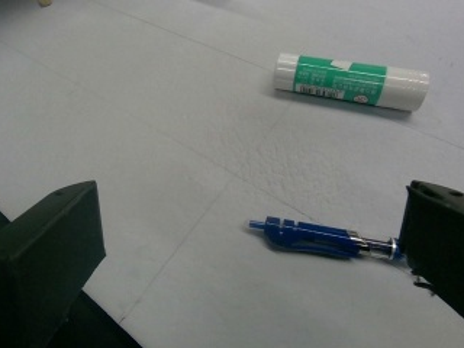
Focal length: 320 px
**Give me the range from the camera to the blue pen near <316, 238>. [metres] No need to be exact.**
0.17 m

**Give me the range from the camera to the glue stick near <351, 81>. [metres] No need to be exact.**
0.21 m

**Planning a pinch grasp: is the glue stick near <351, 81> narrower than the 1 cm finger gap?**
no

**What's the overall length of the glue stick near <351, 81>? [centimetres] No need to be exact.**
10 cm

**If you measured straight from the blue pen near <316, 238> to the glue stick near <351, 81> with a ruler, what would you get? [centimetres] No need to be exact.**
11 cm

